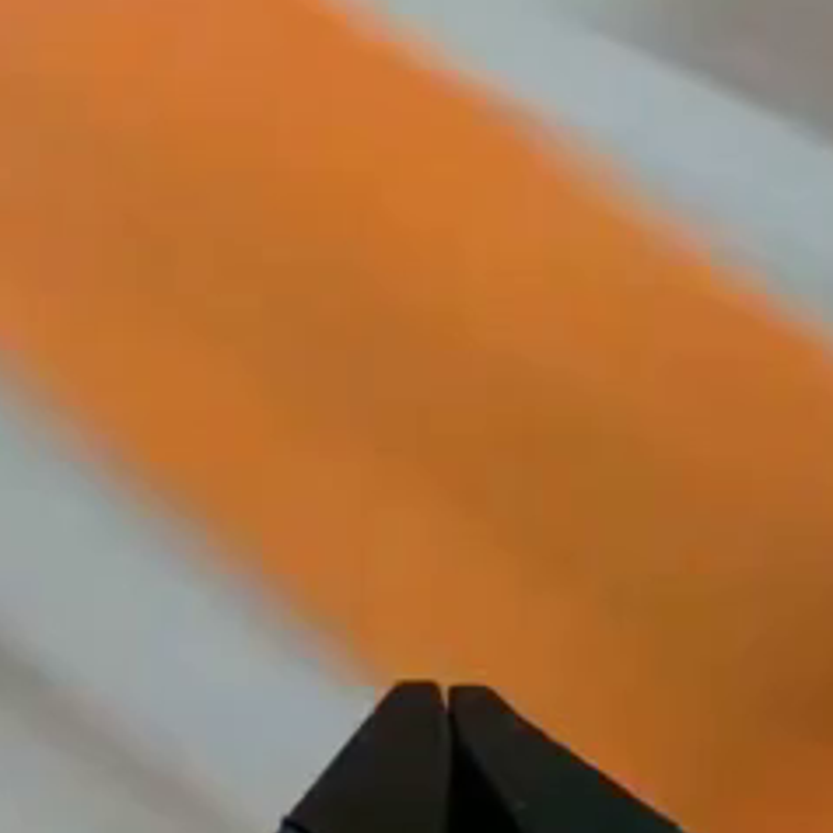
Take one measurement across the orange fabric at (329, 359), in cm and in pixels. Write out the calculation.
Actual size ≈ 10.0 cm
Edge pixels: (210, 534), (500, 109)
Size in pixels = √((500 − 210)² + (534 − 109)²) = 515 px
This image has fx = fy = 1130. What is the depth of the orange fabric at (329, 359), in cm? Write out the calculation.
Depth = focal length × actual size / size in pixels = 1130 × 10.0 / 515 = 21.9 cm
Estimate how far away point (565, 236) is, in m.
0.20
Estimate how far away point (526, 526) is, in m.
0.21
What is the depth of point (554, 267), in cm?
20.6
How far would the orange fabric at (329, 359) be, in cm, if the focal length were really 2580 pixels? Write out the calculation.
Depth = focal length × actual size / size in pixels = 2580 × 10.0 / 515 = 50.1 cm
